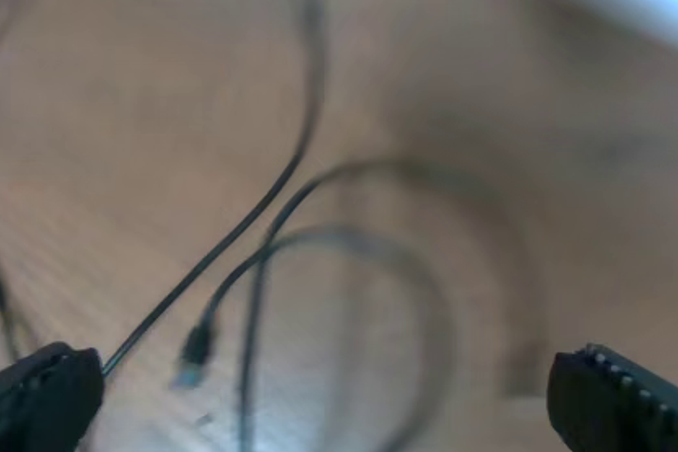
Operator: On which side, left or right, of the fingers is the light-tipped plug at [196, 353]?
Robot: Left!
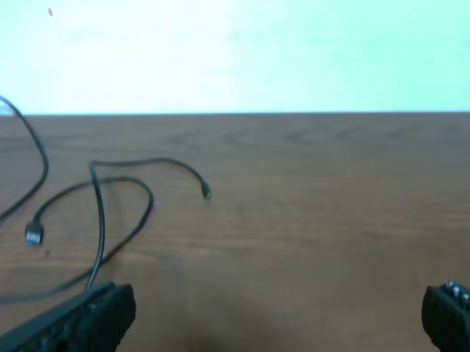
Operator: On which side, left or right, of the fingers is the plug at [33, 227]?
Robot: Left!
